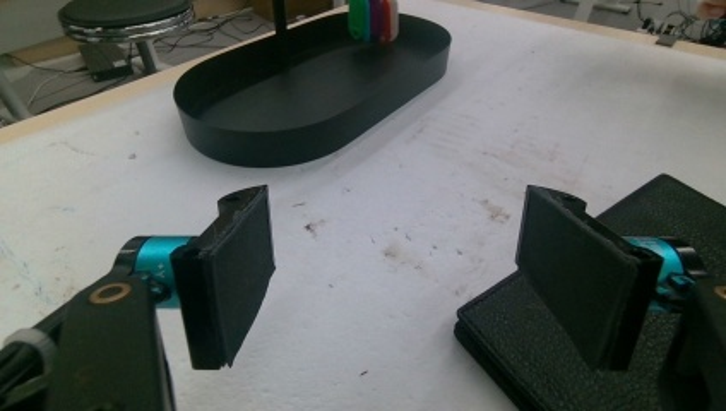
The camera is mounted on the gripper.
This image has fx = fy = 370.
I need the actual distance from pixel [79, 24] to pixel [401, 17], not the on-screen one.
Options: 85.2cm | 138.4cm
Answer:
85.2cm
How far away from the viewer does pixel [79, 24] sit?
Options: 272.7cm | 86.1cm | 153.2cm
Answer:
86.1cm
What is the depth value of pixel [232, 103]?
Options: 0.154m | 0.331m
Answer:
0.331m
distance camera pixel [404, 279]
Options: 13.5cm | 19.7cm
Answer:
19.7cm
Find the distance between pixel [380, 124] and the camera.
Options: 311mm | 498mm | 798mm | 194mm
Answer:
311mm
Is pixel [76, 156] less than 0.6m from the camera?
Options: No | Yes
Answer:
Yes
